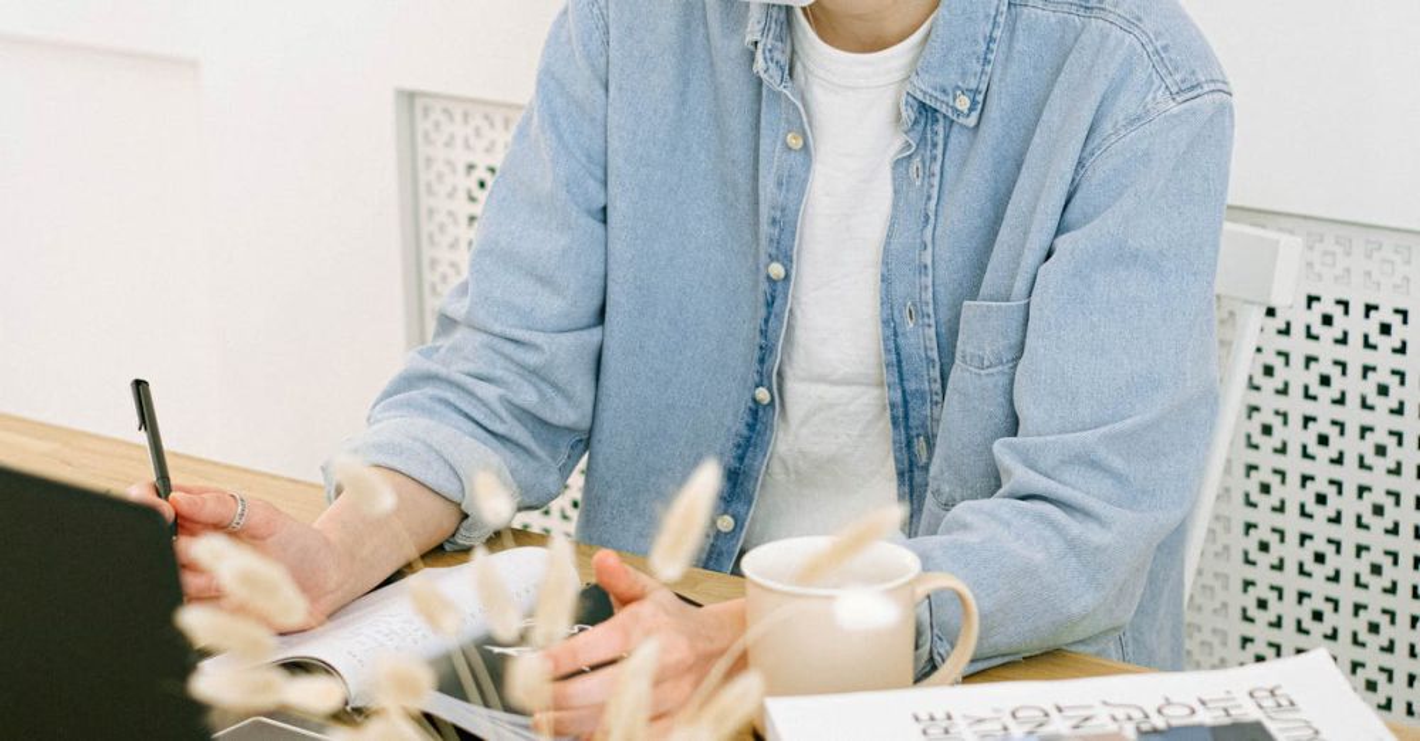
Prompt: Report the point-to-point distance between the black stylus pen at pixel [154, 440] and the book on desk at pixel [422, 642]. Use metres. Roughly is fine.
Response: 0.2

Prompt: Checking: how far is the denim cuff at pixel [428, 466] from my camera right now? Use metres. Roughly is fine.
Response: 1.6

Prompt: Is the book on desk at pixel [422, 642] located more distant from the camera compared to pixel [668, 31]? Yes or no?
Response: No

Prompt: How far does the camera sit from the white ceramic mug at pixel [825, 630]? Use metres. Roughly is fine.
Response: 1.3

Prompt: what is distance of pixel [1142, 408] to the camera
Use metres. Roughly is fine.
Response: 1.5

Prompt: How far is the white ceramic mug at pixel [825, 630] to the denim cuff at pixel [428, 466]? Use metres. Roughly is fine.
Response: 0.4

